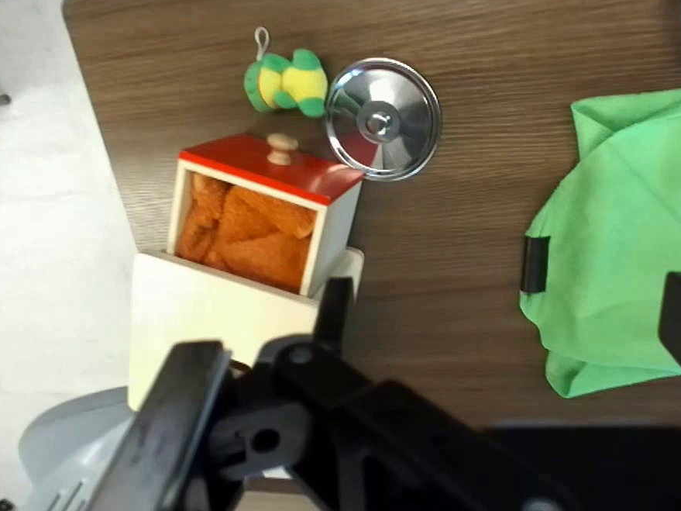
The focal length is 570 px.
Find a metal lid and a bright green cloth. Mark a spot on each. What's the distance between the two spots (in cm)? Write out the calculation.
Metal lid: at (383, 119), depth ~ 45.5 cm
Bright green cloth: at (631, 217), depth ~ 42.8 cm
Offset across the image ~ 20.4 cm
Depth offset = 45.5 - 42.8 = 2.7 cm
Straight-line distance = sqrt(offset across the image**2 + depth offset**2) = sqrt(20.4**2 + 2.7**2) = 20.6 cm
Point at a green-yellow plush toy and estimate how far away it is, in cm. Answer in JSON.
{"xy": [287, 84], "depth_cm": 44.1}
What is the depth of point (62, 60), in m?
1.374
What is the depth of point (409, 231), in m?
0.488
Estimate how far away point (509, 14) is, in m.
0.408
